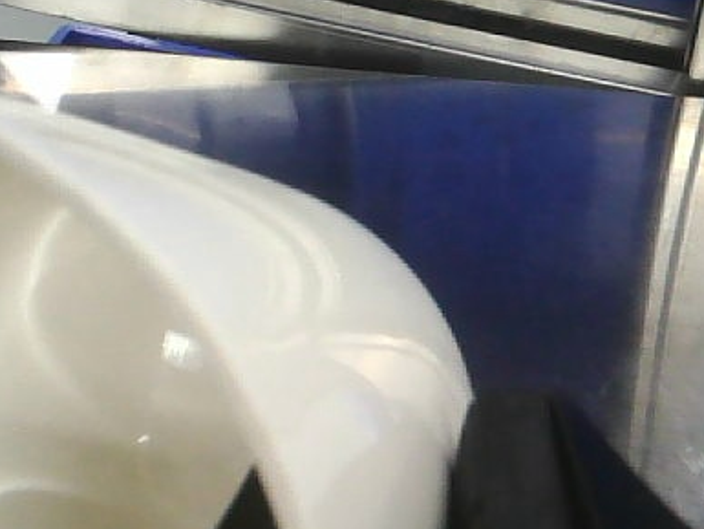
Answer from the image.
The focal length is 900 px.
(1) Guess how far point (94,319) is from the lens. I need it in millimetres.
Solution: about 171 mm
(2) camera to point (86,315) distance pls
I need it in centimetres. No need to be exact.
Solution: about 17 cm
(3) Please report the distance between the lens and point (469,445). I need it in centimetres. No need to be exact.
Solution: about 10 cm
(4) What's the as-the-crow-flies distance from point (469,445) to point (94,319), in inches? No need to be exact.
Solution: about 4 in
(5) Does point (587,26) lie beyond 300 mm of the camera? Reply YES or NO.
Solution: YES
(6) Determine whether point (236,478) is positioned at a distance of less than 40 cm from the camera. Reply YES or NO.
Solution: YES
